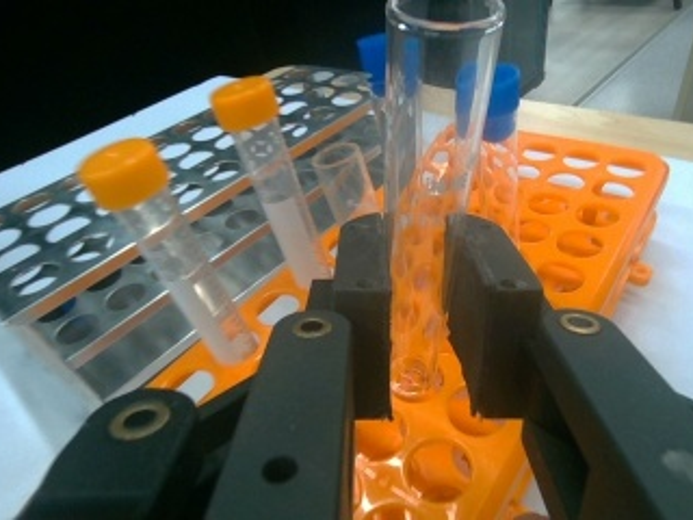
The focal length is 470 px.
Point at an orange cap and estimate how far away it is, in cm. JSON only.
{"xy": [124, 174], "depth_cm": 12.2}
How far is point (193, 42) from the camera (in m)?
0.83
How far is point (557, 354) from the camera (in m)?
0.07
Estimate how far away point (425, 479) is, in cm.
13.2
